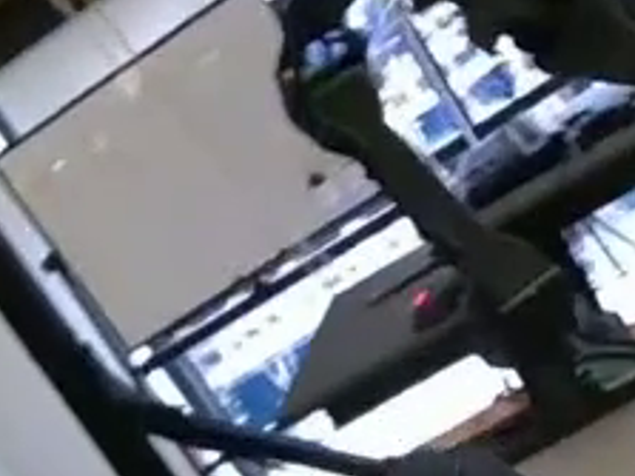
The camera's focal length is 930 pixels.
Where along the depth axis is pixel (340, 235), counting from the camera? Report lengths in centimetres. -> 350.4 cm
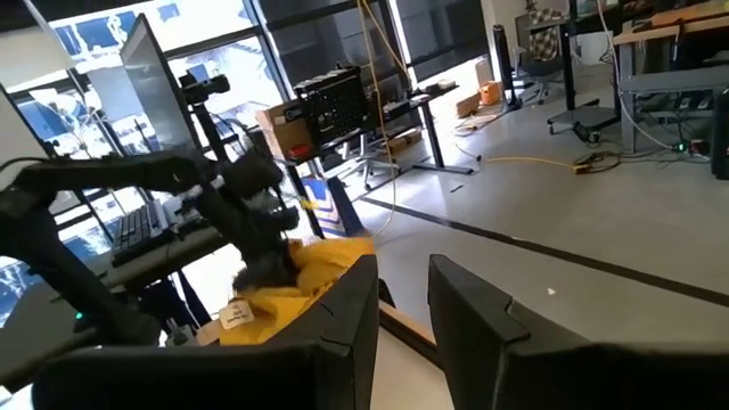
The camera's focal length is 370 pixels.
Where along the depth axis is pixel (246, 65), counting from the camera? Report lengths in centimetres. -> 353.8 cm
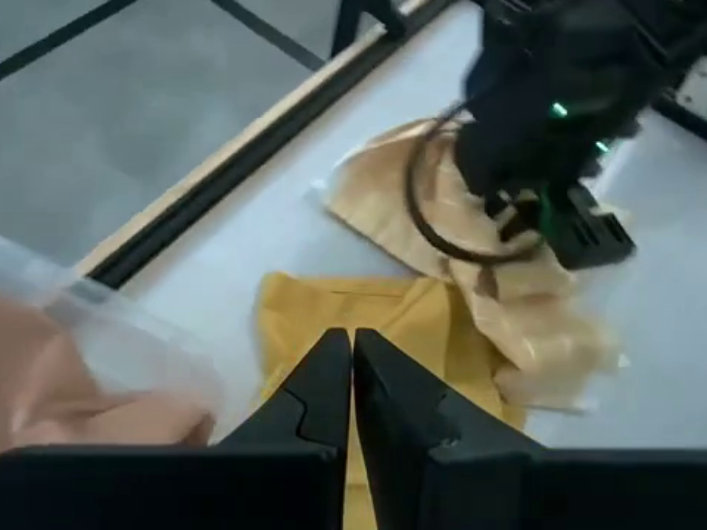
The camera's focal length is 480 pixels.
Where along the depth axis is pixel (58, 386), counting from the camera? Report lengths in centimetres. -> 23.7 cm
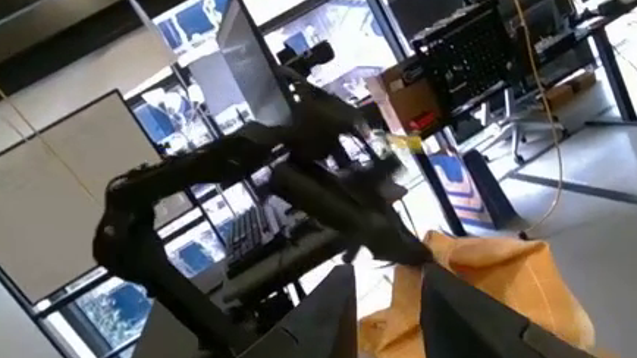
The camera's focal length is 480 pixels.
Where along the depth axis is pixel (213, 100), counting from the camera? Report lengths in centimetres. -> 337.9 cm
